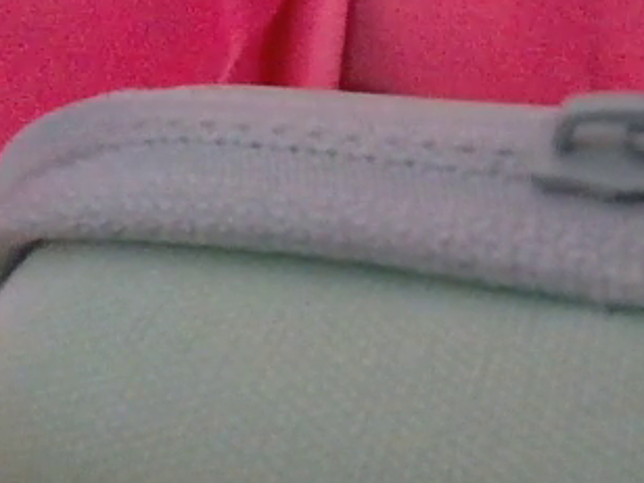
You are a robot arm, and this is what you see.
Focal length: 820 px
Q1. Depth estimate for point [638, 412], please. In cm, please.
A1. 5.3cm.

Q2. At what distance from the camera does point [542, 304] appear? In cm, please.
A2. 5.9cm.

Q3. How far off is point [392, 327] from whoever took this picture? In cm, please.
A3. 6.0cm.

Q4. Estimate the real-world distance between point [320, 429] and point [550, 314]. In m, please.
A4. 0.018m.

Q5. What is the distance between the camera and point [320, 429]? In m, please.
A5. 0.057m.

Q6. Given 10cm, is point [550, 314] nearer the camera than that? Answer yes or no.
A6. Yes.

